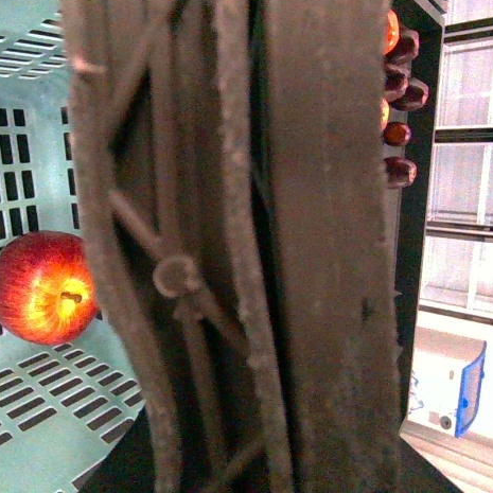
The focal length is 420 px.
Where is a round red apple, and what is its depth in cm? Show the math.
Pixel: (39, 281)
Endpoints: (24, 234), (55, 343)
Span in pixels = sqrt((55 - 24)^2 + (343 - 234)^2) = 113 px
Actual span ≈ 7.9 cm
Distance = focal length * actual span / span in pixels = 420 * 7.9 / 113 = 29.4 cm
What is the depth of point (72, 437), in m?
0.258
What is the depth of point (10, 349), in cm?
32.4
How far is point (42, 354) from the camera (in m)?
0.335
